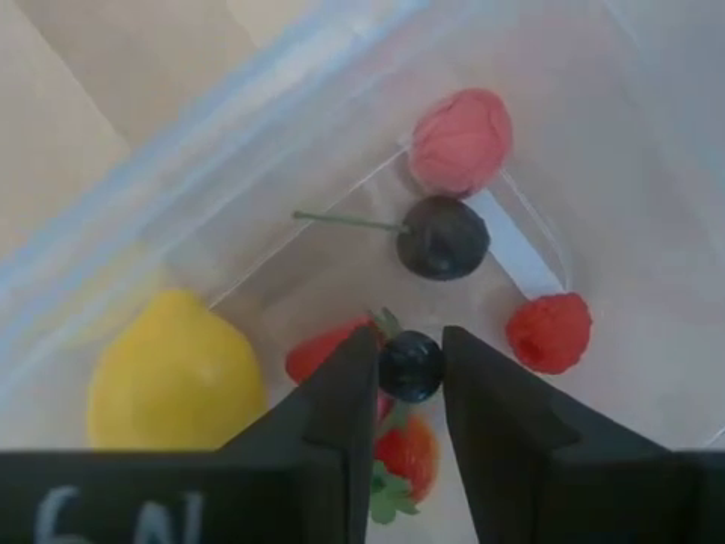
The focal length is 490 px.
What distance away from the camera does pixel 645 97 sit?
0.504 ft

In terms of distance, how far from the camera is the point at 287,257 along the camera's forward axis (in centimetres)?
14.8

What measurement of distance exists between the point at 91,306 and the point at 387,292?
8.7 cm

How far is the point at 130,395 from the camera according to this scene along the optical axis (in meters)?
0.114

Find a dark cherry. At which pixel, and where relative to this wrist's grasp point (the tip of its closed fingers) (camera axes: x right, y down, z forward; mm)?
(443, 239), offset (9, -28, 25)

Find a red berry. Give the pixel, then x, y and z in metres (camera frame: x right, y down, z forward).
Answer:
[550,333], at (0.056, 0.018, 0.145)

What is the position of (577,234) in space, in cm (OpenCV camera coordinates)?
(6.9, -1.2, 15.6)

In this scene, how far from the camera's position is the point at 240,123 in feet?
0.468

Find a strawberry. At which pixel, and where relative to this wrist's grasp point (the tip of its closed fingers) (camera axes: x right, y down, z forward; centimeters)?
(402,452), offset (-0.2, 3.2, 2.9)

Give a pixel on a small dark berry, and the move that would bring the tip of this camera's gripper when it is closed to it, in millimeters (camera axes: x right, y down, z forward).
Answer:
(411, 363), offset (-3, 0, -4)

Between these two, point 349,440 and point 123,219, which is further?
point 123,219

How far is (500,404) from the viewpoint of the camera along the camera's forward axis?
7.3cm

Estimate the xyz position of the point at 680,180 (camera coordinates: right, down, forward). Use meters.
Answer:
(0.104, -0.030, 0.158)

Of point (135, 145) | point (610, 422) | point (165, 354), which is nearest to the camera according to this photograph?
point (610, 422)

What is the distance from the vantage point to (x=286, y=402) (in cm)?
7.0

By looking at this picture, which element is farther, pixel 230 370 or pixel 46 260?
pixel 46 260

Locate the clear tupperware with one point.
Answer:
[674, 180]

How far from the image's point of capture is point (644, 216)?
0.518 feet

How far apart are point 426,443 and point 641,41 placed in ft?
0.461

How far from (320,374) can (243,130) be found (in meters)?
0.090

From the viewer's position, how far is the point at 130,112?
0.139 meters

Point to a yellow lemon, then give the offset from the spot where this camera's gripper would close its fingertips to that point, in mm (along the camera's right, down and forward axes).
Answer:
(175, 377), offset (-56, 5, 7)

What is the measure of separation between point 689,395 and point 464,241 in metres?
0.105
